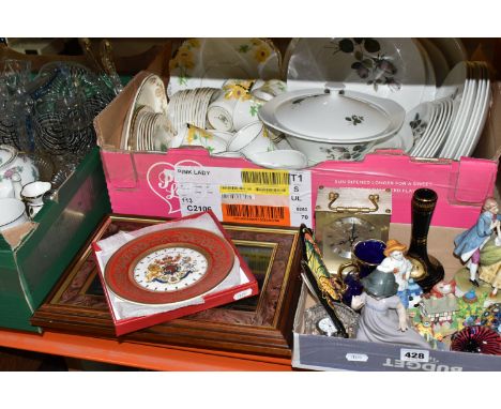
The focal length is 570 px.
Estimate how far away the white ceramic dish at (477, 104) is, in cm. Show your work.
Edge pixels: (480, 62), (470, 155)
Actual size ~ 16.3 cm
Apparent size = sqrt((480 - 470)**2 + (155 - 62)**2) = 94 px
Depth = focal length * actual size / apparent size = 570 * 16.3 / 94 = 98.8 cm
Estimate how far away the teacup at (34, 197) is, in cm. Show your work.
Edge pixels: (47, 181), (30, 217)
Actual size ~ 7.0 cm
Apparent size = sqrt((47 - 30)**2 + (217 - 181)**2) = 40 px
Depth = focal length * actual size / apparent size = 570 * 7.0 / 40 = 99.8 cm
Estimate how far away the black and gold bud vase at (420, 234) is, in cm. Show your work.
Edge pixels: (418, 188), (428, 292)
Actual size ~ 17.1 cm
Apparent size = sqrt((428 - 418)**2 + (292 - 188)**2) = 104 px
Depth = focal length * actual size / apparent size = 570 * 17.1 / 104 = 93.7 cm
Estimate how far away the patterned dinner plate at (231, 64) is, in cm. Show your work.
Edge pixels: (169, 70), (279, 52)
Actual size ~ 27.0 cm
Apparent size = sqrt((279 - 169)**2 + (70 - 52)**2) = 111 px
Depth = focal length * actual size / apparent size = 570 * 27.0 / 111 = 138.6 cm
